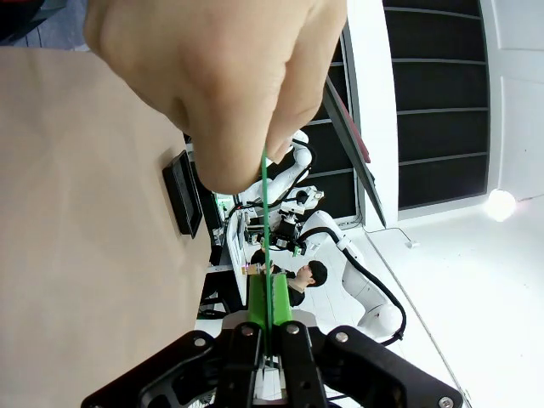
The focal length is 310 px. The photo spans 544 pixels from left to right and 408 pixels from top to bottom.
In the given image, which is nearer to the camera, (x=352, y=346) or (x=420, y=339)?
(x=352, y=346)

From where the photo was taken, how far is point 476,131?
485.4 cm

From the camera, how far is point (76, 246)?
0.973 feet

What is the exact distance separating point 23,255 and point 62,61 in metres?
0.238

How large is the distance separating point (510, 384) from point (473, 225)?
3269 mm

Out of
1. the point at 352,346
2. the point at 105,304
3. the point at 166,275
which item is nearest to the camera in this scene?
the point at 352,346

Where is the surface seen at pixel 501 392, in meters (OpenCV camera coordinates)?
(2.233, 1.776, 1.962)

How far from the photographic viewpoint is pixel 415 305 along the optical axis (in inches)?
134.28

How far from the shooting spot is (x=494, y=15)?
3.618m

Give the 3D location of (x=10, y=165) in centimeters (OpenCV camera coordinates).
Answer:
(-23.3, -3.9, 20.2)

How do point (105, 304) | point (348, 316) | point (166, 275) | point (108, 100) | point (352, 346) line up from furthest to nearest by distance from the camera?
1. point (348, 316)
2. point (166, 275)
3. point (108, 100)
4. point (105, 304)
5. point (352, 346)

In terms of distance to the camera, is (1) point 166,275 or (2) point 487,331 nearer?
(1) point 166,275

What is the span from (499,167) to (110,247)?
653.4 centimetres

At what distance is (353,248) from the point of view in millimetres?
1044

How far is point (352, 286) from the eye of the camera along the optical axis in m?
1.019

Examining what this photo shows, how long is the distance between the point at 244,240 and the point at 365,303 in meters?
1.655

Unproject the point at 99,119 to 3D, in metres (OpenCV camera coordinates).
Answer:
(-0.246, -0.128, 0.379)

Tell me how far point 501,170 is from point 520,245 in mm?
1720

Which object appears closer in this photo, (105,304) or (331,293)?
(105,304)

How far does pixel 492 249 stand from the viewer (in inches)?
155.61

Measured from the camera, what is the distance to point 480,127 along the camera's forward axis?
4828 millimetres

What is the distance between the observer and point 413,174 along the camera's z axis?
16.889 feet

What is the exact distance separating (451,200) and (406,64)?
9.255 ft
